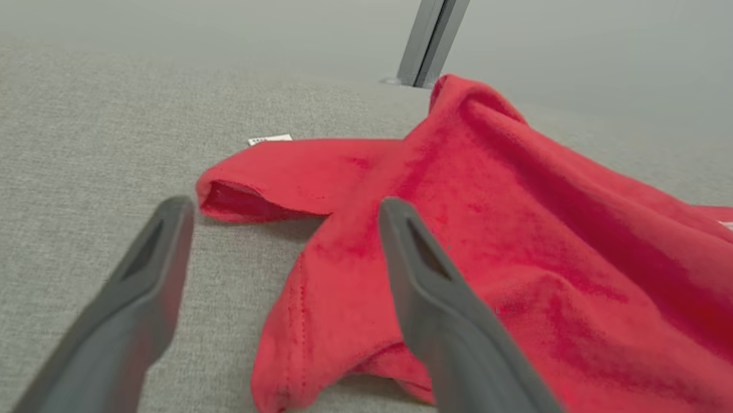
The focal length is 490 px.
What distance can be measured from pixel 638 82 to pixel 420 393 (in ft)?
2.499

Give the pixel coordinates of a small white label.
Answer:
[272, 138]

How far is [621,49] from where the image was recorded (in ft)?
2.436

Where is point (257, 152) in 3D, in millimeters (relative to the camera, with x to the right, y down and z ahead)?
(-51, -26, 227)

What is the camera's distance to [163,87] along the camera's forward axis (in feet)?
1.028

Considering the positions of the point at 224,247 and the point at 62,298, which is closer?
the point at 62,298

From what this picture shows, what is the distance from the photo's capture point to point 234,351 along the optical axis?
0.177m

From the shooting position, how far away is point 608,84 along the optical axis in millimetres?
780

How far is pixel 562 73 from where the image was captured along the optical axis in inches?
29.92

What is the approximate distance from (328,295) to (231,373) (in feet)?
0.143

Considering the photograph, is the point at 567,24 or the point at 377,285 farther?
the point at 567,24

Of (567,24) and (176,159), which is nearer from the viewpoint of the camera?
(176,159)

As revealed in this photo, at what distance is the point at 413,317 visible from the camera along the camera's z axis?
8.5cm

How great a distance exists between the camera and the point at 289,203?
208 mm

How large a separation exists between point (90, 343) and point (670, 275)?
22.5 centimetres

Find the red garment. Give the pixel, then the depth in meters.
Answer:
[564,254], 0.220 meters

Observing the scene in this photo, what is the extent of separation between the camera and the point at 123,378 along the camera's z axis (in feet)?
0.214

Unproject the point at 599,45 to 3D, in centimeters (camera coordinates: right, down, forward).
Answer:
(33.3, -23.2, 73.5)
